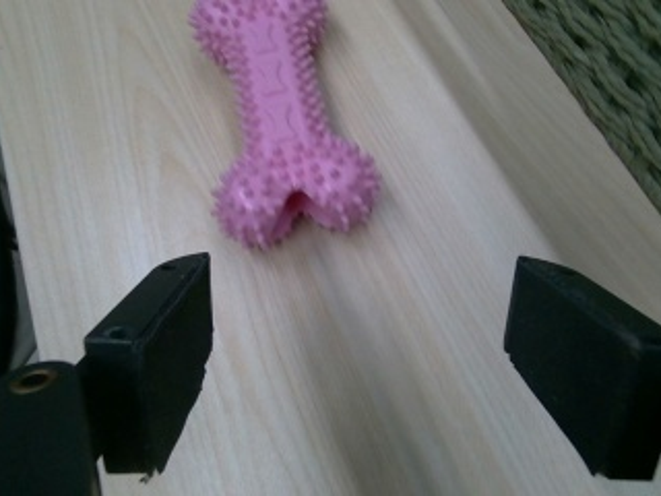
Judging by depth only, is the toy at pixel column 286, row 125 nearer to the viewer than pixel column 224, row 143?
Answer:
yes
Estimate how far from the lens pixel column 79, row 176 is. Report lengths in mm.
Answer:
In camera coordinates, pixel column 79, row 176 has a depth of 190 mm.
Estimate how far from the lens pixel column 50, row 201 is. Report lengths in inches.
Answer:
Measured from the camera, pixel column 50, row 201 is 7.3 in away.
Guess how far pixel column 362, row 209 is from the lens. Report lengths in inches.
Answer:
From the viewpoint of this photo, pixel column 362, row 209 is 6.1 in away.
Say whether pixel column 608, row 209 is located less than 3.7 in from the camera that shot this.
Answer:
no
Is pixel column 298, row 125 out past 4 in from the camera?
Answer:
yes
